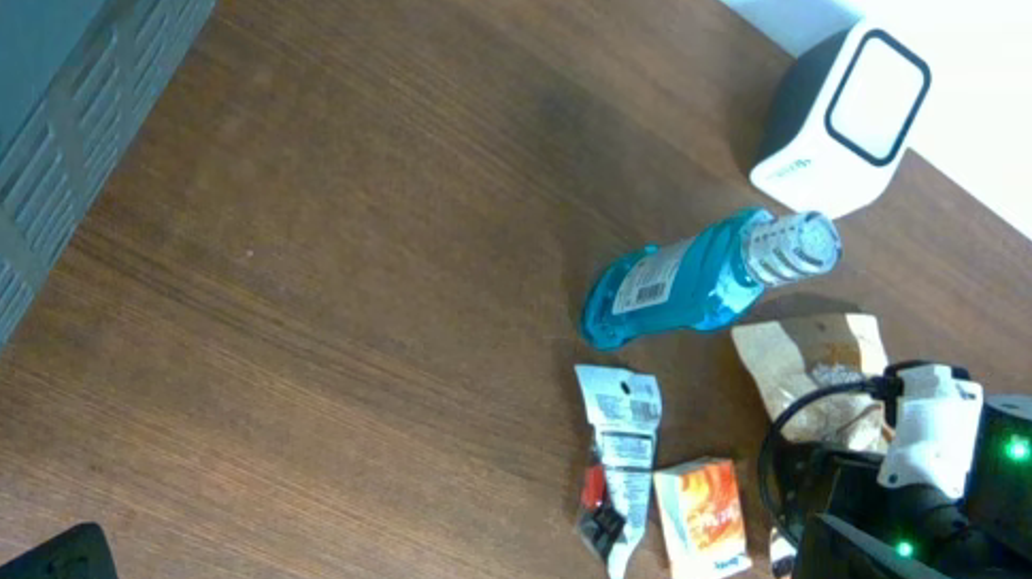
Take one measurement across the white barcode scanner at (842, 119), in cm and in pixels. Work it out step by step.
Actual span ≈ 10.1 cm
Edge pixels: (778, 94), (906, 145)
Apparent span = √((906 − 778)² + (145 − 94)²) = 138 px
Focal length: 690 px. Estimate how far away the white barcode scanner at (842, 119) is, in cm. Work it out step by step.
Distance from the camera = focal length × actual span / apparent span = 690 × 10.1 / 138 = 50.5 cm
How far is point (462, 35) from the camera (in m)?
0.470
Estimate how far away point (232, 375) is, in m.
0.383
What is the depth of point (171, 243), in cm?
38.0
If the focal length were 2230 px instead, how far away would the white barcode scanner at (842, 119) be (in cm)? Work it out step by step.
Distance from the camera = focal length × actual span / apparent span = 2230 × 10.1 / 138 = 163.2 cm
